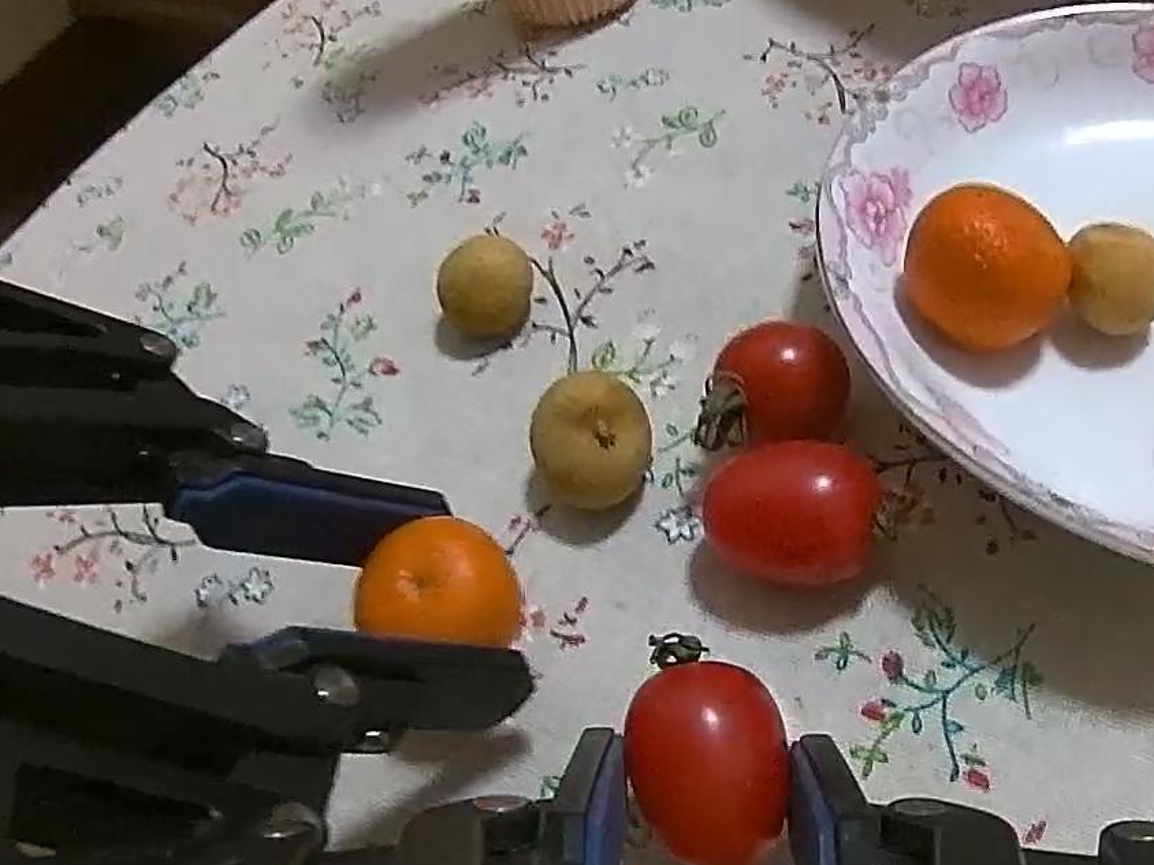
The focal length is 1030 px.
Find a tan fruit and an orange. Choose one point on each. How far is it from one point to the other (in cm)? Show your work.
Tan fruit: pixel (588, 420), depth ~ 20.9 cm
Orange: pixel (982, 253), depth ~ 19.6 cm
Gap in the image plane ~ 8.6 cm
Depth gap = 20.9 - 19.6 = 1.3 cm
Total distance = sqrt(gap in the image plane**2 + depth gap**2) = sqrt(8.6**2 + 1.3**2) = 8.7 cm
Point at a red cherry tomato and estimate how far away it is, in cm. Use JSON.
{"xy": [702, 729], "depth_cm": 14.0}
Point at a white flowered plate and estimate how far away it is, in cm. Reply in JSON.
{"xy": [1089, 105], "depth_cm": 24.7}
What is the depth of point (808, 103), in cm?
28.9
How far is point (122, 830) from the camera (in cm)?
10.1
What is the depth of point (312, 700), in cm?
13.0
